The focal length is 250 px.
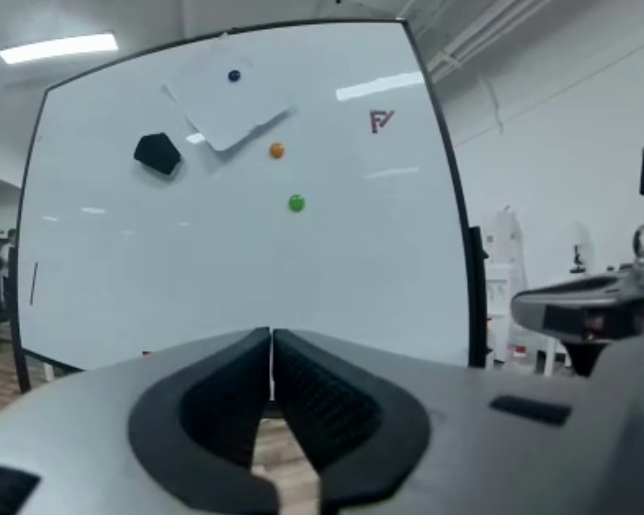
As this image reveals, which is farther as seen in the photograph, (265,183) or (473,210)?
(473,210)

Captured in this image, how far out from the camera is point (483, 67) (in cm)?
205.0

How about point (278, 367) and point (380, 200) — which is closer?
point (278, 367)

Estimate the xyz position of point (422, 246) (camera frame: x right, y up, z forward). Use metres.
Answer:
(0.199, 0.018, 0.489)

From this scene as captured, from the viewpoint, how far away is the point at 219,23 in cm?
188.8

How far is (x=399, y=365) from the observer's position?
0.083 metres

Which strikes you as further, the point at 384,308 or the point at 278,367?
the point at 384,308

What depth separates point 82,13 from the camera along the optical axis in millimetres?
1052

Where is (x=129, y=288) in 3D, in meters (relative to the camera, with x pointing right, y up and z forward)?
(-0.410, -0.086, 0.444)

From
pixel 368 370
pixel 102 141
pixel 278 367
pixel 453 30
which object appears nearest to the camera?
pixel 368 370

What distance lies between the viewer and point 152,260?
448 mm

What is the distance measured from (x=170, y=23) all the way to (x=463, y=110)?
363.8cm

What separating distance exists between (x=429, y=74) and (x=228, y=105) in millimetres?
495

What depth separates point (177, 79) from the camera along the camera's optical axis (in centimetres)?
43.8

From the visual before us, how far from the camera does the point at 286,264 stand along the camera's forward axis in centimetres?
46.9

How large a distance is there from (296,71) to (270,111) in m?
0.142

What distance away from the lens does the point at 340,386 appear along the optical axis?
0.076 metres

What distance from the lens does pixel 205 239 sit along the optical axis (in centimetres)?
45.6

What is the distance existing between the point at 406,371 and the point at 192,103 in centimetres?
62.2

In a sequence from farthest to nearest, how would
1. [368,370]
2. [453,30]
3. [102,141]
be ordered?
[453,30] → [102,141] → [368,370]

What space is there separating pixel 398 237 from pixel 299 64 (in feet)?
1.482

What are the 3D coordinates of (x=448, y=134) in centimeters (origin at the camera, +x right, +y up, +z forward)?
(29.4, 25.9, 49.4)

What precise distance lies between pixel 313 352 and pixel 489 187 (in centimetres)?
303.8
